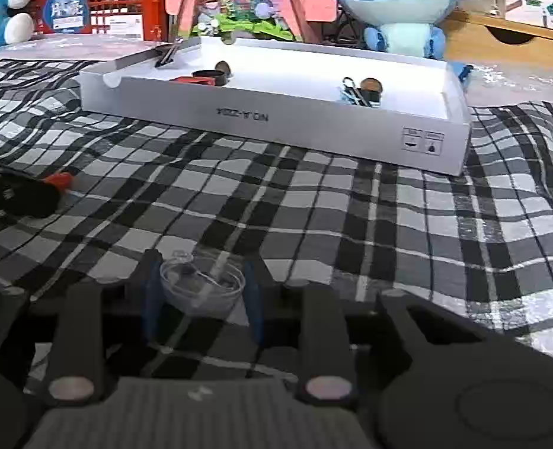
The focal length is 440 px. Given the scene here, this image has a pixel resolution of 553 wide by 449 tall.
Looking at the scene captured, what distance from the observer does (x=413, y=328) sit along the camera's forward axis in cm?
7.8

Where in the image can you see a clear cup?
(203, 282)

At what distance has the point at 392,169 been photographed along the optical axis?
0.271 meters

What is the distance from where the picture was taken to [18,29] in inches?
22.69

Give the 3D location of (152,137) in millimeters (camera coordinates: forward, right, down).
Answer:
(298, -87, -61)

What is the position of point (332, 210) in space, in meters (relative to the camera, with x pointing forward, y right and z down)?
(0.224, 0.029, -0.007)

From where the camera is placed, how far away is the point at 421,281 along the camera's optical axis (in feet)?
0.606

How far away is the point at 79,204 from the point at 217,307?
4.17 inches

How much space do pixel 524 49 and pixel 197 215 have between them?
52.3 cm

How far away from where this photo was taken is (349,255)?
19.5 cm

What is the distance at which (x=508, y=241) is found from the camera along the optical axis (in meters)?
0.210

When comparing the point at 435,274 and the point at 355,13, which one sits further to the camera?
the point at 355,13

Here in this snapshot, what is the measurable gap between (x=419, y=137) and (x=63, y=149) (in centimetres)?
23.4

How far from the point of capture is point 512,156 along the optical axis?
28.2 centimetres

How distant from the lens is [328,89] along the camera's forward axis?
1.335 feet

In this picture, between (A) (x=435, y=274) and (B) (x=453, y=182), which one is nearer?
(A) (x=435, y=274)

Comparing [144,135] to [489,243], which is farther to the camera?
[144,135]

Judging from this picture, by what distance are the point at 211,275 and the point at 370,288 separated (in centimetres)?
6.6
